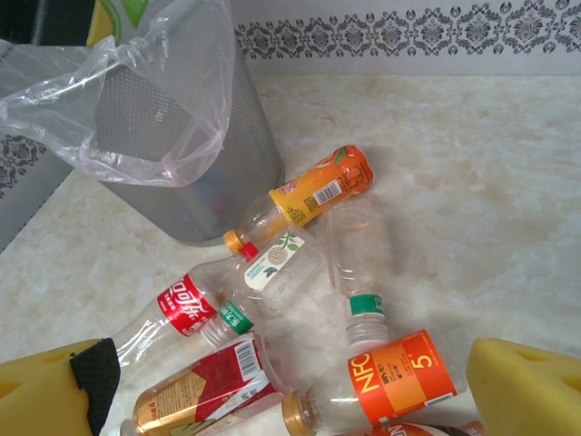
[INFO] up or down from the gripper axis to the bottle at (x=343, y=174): down
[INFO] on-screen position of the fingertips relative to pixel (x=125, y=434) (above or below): above
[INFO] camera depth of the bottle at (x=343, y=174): 43.6cm
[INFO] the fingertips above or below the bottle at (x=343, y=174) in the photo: below
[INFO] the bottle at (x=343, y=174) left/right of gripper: right
